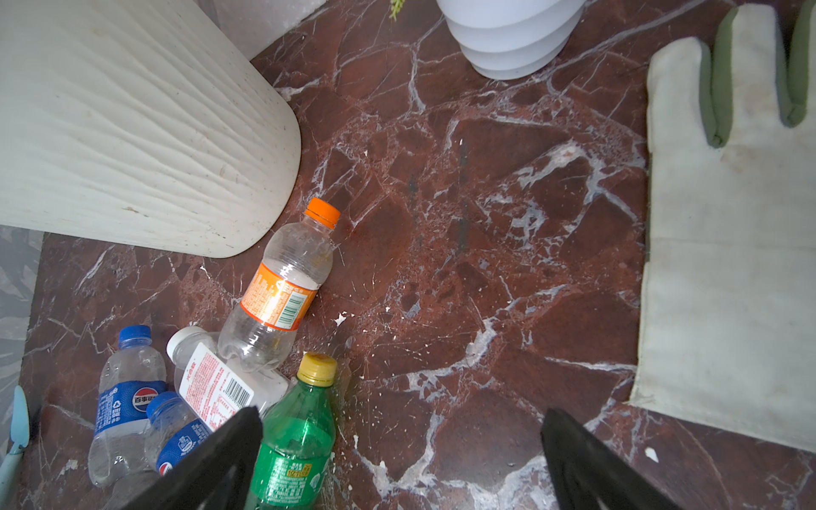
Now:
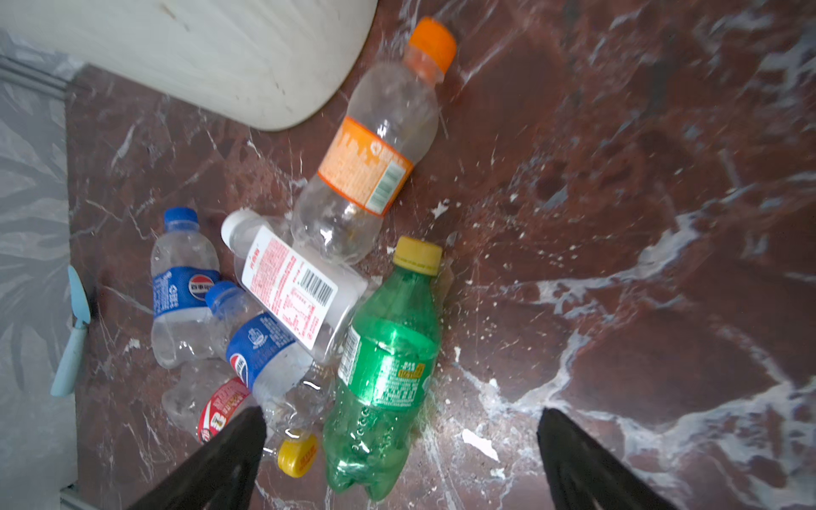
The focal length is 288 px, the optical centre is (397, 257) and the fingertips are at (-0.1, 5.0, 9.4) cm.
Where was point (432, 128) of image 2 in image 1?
[329, 261]
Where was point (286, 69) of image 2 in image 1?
[224, 224]
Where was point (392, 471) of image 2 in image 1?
out of view
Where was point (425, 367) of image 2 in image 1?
[312, 466]
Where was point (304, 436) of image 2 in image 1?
out of view
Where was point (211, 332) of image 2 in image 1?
[146, 444]
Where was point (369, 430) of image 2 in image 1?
out of view
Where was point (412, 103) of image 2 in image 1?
[311, 248]
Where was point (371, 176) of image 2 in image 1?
[277, 303]
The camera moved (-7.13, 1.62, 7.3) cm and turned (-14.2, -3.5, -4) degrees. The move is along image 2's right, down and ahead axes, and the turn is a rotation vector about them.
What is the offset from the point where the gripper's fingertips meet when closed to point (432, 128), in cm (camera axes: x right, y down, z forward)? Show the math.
In image 1: (329, 261)
Lens distortion: small
Corrected for the turn = (329, 261) rotated by (14.2, 3.5, 4) degrees = (348, 185)
Disparity in x = 348 - 432 = -84 px
Pixels from centre = 348 - 397 = -49 px
Depth = (focal length × move right - pixels from centre × move ahead) / disparity = (288 × (-7.13) - (-49) × 7.3) / (-84) = (-2053.44 - (-357.7)) / (-84) = -1695.74 / (-84) = 20.2 cm
Right of the camera ≈ 2.5 cm
Down from the camera ≈ -8.4 cm
Offset = (right, down, depth) - fingertips = (2.5, -8.4, 20.2) - (-0.1, 5.0, 9.4) = (2.6, -13.4, 10.8) cm
Would the fingertips close on that exact spot? no
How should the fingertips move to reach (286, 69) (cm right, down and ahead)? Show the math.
In image 1: (224, 224)
Lens distortion: small, but non-square pixels can throw off triangulation
Depth ≈ 21.6 cm
Right of the camera ≈ -8.3 cm
Down from the camera ≈ -13.2 cm
Offset = (right, down, depth) - fingertips = (-8.3, -13.2, 21.6) - (-0.1, 5.0, 9.4) = (-8.2, -18.2, 12.2) cm
Would the fingertips close on that exact spot? no
